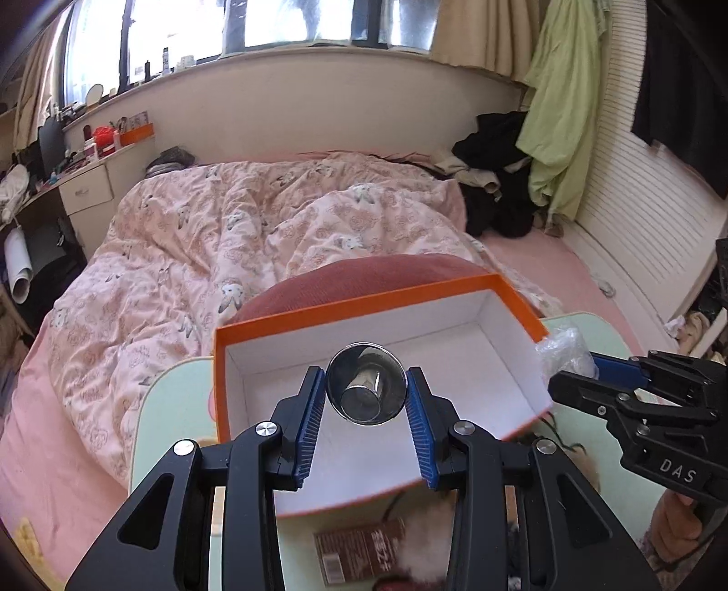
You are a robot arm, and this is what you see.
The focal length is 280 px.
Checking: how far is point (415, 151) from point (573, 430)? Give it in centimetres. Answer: Somewhere around 133.0 cm.
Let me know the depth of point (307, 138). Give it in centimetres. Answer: 110.8 cm from the camera.
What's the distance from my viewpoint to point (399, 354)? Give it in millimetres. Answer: Around 243 mm.
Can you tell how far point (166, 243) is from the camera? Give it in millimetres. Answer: About 628 mm.
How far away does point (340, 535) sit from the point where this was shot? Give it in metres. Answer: That's 0.126 m.
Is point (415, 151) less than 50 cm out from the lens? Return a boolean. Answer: false
